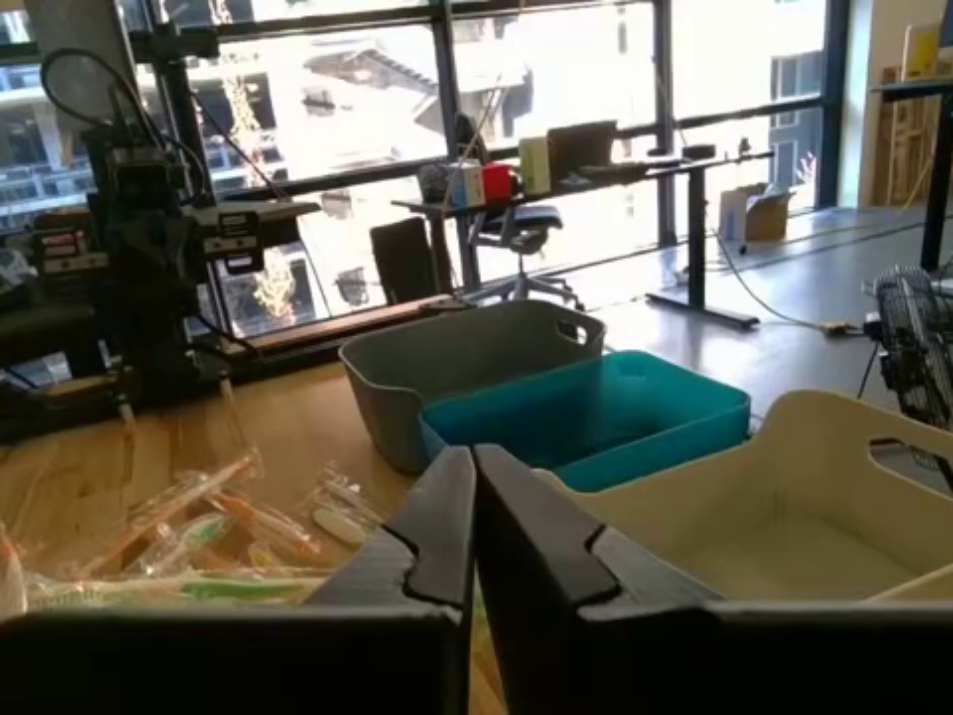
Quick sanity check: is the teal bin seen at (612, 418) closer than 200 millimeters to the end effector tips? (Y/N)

N

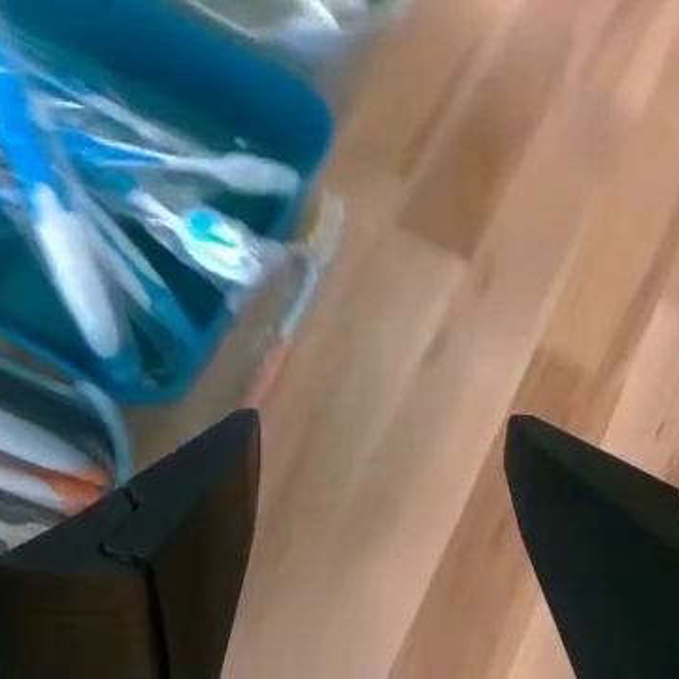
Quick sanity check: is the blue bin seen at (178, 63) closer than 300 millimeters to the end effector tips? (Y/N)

Y

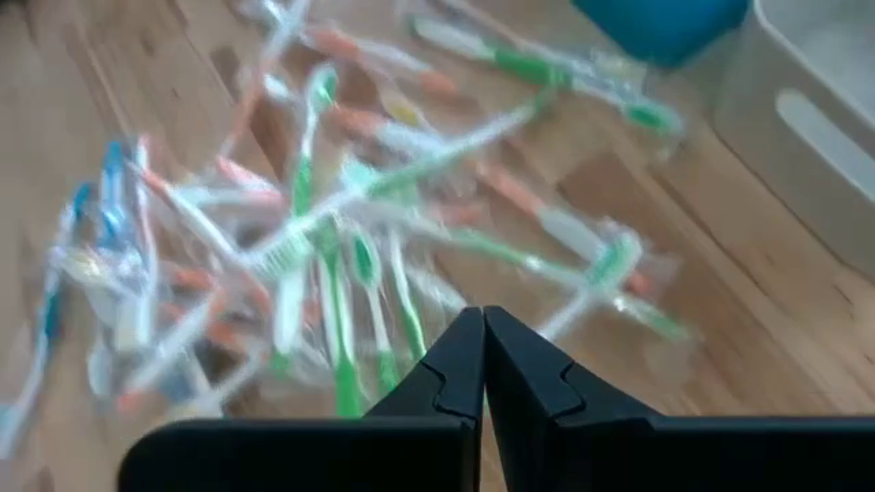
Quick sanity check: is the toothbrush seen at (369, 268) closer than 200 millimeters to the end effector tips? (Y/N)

Y

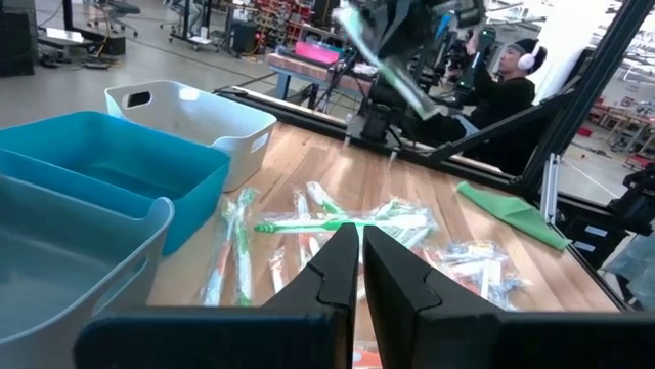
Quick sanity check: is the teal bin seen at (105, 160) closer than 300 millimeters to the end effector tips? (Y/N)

N

